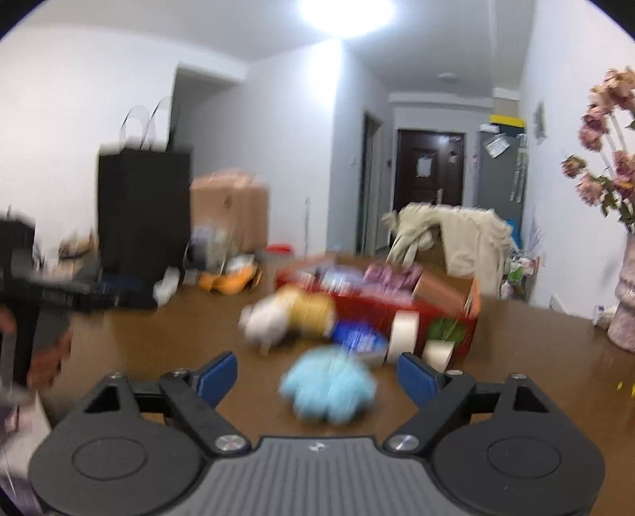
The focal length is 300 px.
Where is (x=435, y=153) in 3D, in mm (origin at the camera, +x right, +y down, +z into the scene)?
(1896, -2172, 4220)

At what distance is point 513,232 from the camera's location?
240.8 centimetres

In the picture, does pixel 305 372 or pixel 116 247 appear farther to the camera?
pixel 116 247

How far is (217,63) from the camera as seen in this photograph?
2672mm

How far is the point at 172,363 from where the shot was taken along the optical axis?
34.4 centimetres

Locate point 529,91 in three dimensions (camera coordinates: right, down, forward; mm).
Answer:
(1978, -1838, 1782)

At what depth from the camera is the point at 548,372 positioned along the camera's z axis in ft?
1.09

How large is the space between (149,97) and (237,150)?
140.1 centimetres

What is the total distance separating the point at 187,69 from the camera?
2.41 metres

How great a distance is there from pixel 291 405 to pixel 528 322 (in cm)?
51.8

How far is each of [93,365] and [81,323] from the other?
0.16 meters

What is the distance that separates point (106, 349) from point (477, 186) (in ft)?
10.45

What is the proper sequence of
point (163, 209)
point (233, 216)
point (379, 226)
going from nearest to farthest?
point (163, 209) < point (233, 216) < point (379, 226)

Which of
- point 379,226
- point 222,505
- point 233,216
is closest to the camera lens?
point 222,505

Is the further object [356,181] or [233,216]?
[356,181]

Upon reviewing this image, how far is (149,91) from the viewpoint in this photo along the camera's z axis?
2103 millimetres

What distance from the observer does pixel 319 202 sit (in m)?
3.03

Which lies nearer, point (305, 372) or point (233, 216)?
point (305, 372)

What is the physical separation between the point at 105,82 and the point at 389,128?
4.10 meters

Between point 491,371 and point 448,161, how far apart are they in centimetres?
472.7

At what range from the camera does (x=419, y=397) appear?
0.356 ft

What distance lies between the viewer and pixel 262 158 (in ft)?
10.56

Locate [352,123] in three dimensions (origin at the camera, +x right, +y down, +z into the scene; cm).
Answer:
(39.1, -192.9, 310.6)
